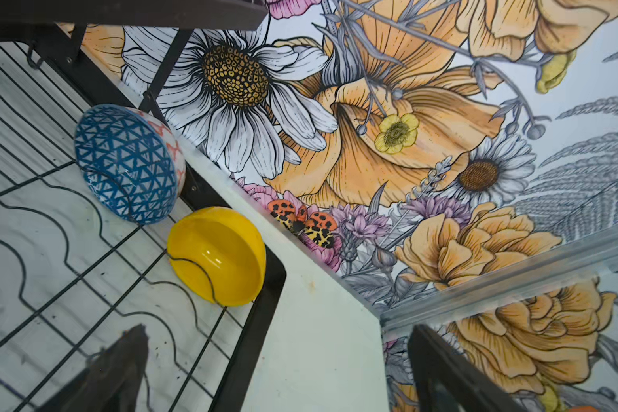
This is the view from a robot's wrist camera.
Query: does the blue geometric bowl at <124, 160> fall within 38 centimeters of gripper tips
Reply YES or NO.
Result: YES
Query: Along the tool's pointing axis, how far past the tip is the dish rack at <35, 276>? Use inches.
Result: 4.1 inches
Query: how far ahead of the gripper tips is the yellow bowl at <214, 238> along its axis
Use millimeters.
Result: 187 millimeters
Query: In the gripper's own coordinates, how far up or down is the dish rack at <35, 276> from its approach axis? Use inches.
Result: Down 2.7 inches
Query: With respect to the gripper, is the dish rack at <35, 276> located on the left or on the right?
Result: Left
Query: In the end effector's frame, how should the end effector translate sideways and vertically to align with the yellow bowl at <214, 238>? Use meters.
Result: Left 0.071 meters; down 0.096 meters
